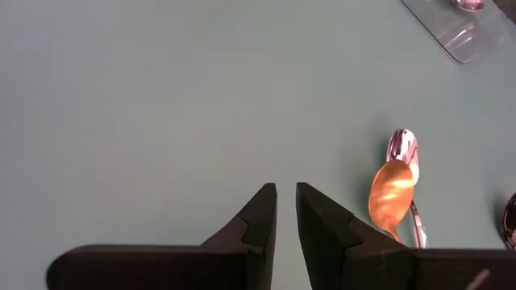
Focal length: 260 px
[request] After rotating the image 180 degrees, would the shiny silver spoon at (401, 148) be shown lower than the gold spoon at (391, 194)?
[reply] yes
[request] The shiny silver spoon at (401, 148) would vanish from the frame earliest under a pan in which direction, left or right?
[reply] left
[request] Does the gold spoon at (391, 194) fall inside the left half of the frame?
[reply] no
[request] Swiping the gold spoon at (391, 194) toward the gripper: left or right, from the camera's view?
[reply] left
